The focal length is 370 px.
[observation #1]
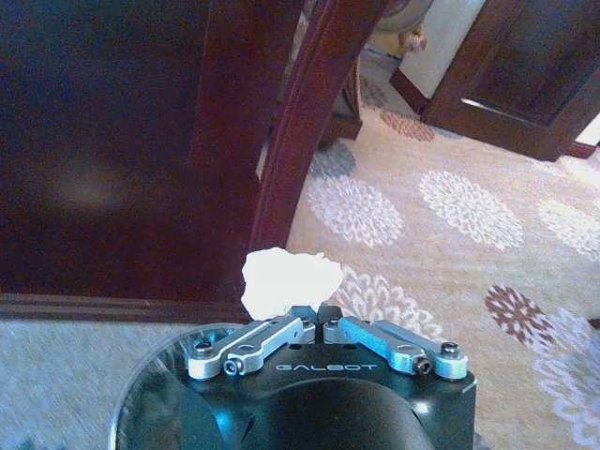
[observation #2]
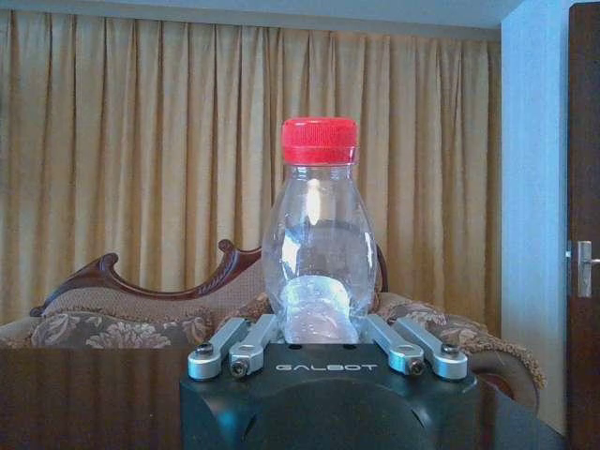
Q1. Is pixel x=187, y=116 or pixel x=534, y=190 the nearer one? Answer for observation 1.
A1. pixel x=187, y=116

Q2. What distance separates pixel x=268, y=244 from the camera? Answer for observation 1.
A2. 65.3 centimeters

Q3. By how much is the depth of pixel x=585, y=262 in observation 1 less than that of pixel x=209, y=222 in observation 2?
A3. 92.8 centimeters

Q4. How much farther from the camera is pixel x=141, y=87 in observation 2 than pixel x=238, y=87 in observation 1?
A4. 148.0 centimeters

